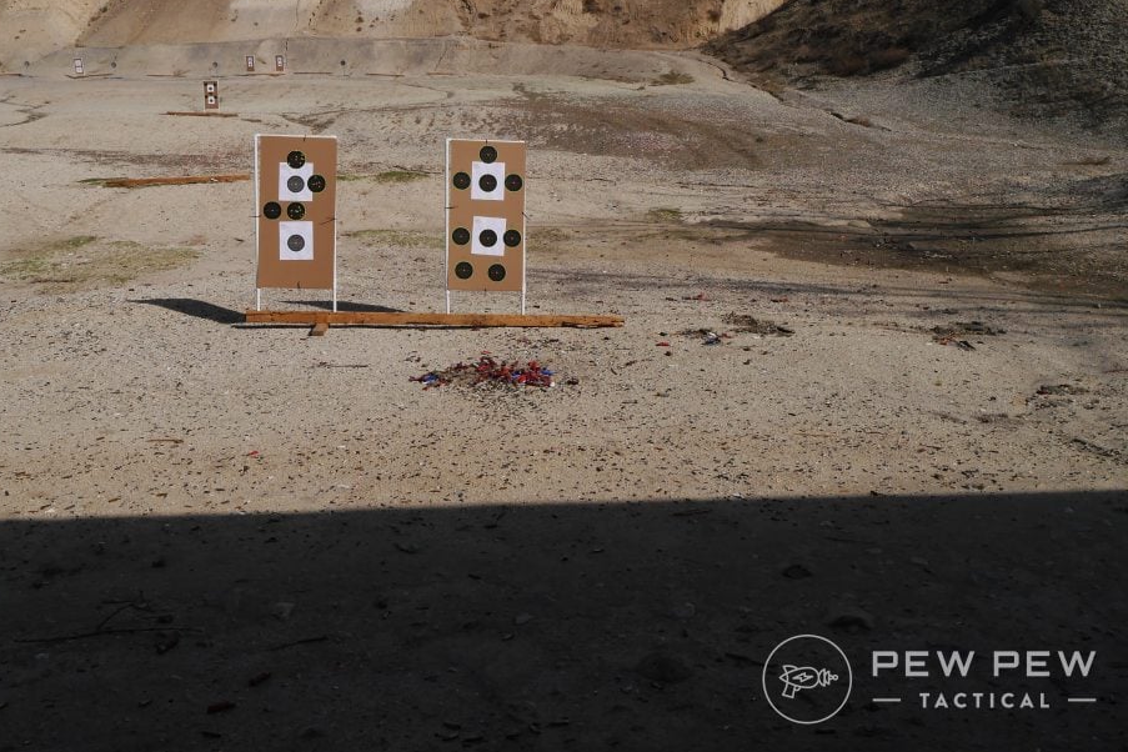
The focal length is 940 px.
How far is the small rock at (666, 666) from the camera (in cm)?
337.1
